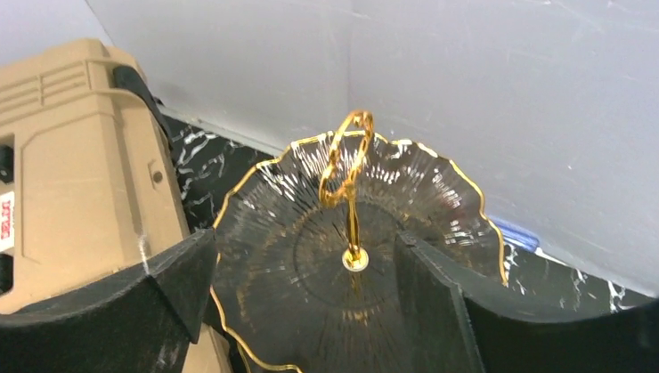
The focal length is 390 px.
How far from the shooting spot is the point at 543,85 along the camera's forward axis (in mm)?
348

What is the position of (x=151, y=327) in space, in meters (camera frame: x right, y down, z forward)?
(-0.043, 0.034, 0.092)

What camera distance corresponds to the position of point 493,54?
0.350 meters

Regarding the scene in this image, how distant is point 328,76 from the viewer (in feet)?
1.523

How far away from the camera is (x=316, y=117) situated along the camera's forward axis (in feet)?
1.746

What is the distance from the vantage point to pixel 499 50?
344 millimetres

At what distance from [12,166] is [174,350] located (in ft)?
1.135

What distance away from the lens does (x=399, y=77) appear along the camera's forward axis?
1.373 feet

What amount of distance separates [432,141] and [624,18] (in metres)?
0.214

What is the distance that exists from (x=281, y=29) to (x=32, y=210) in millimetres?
304

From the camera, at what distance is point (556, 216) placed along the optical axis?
17.70 inches

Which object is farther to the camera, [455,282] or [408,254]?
[408,254]

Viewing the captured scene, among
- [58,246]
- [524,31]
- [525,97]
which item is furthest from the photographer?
[525,97]

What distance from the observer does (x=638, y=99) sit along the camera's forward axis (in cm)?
31.8

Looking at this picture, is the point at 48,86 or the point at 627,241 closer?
the point at 48,86

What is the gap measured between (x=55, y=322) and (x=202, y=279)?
0.075 meters

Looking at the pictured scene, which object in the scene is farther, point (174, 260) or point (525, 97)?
point (525, 97)

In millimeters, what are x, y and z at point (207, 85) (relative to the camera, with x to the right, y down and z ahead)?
(-184, -153, 580)

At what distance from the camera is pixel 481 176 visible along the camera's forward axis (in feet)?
1.528

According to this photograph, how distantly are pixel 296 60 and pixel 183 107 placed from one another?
0.287m

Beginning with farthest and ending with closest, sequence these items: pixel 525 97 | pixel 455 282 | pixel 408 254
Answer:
pixel 525 97, pixel 408 254, pixel 455 282

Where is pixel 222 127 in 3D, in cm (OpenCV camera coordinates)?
(-17.8, -9.7, 63.8)

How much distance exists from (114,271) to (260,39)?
12.44 inches
